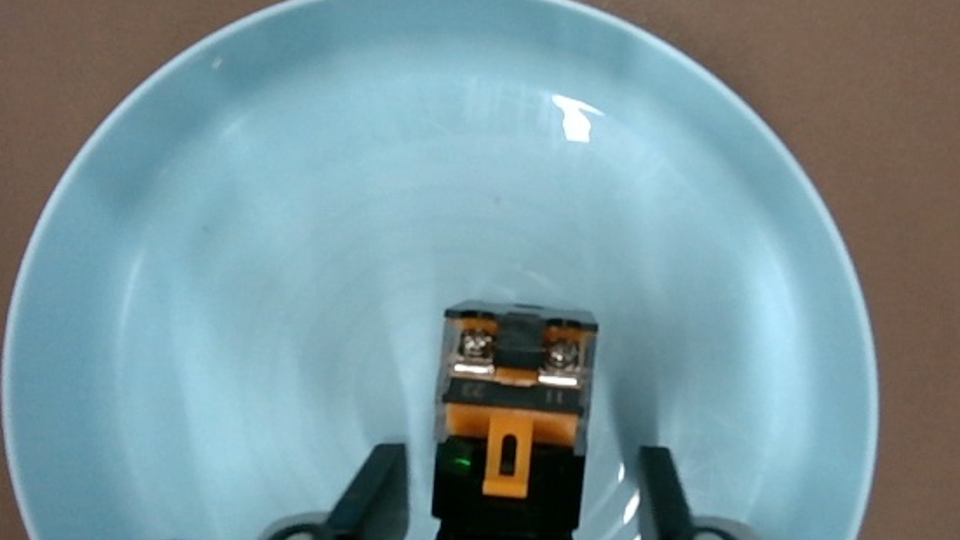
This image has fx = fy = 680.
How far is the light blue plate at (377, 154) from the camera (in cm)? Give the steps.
Physical span ≈ 17.7 cm
Edge pixels: (11, 314), (867, 320)
Span in the image = √((867 − 11)² + (320 − 314)²) = 856 px
Depth = focal length × physical span / span in the image = 680 × 17.7 / 856 = 14.1 cm
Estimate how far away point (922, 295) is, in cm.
16.0
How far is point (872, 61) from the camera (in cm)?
15.3
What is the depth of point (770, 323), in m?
0.151
